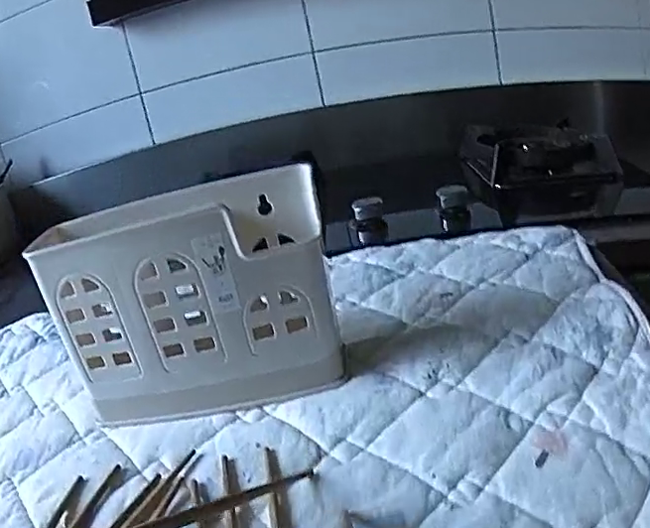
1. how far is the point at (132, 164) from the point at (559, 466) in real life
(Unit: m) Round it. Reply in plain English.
My estimate is 1.02 metres.
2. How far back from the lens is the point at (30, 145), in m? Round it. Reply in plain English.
About 1.14 metres.
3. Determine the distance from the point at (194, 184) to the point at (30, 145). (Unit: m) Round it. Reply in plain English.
Approximately 0.36 metres.
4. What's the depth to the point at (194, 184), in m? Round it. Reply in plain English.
About 1.15 metres from the camera.
